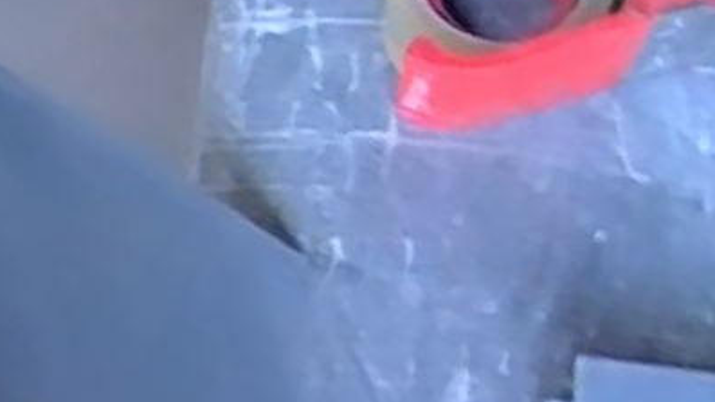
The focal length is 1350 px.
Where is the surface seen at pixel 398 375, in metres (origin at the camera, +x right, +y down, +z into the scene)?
(0.018, 0.076, 0.594)

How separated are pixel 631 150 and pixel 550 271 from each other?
0.254ft

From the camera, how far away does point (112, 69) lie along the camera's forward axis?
1.494m

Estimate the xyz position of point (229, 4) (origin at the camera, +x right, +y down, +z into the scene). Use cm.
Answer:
(-6.4, -9.8, 67.1)

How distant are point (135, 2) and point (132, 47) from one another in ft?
0.167

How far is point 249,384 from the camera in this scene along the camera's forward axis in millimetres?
577

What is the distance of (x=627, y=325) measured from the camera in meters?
0.612

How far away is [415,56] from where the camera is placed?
594 millimetres

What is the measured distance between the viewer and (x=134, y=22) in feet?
4.914

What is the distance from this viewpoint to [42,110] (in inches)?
18.51

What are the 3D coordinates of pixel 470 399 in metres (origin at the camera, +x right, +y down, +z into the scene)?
(0.049, 0.086, 0.595)

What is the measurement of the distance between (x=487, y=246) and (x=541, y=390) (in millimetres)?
70

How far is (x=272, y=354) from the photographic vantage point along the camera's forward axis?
58.1cm

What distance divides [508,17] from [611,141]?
0.080m

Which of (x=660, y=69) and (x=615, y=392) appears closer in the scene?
(x=615, y=392)

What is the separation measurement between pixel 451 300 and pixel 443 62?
107mm

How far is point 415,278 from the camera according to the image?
2.021 feet

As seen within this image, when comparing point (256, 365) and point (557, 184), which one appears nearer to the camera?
point (256, 365)

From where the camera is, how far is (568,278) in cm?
61.6

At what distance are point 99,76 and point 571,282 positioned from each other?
974 mm

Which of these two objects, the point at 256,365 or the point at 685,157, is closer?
the point at 256,365
